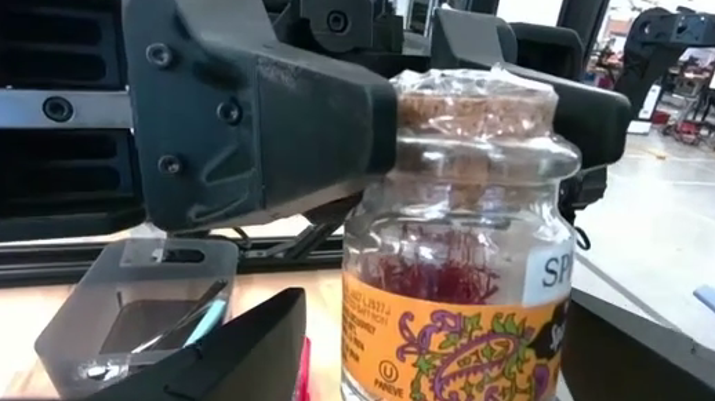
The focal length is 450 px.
Shift needed to aim at the jar, excluding any forward motion? In mm, please. -> right by 1 mm, then up by 31 mm
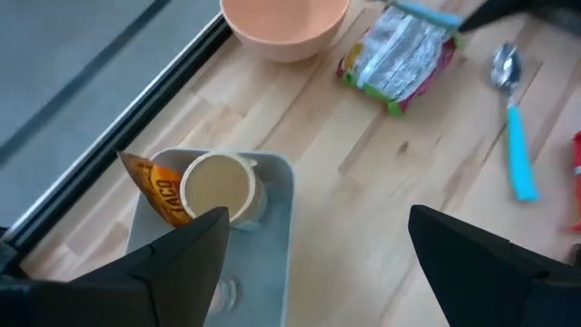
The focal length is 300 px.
Shift needed to aim at the teal-handled metal spoon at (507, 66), excluding any forward motion? In mm, please. -> right by 246 mm, then up by 48 mm
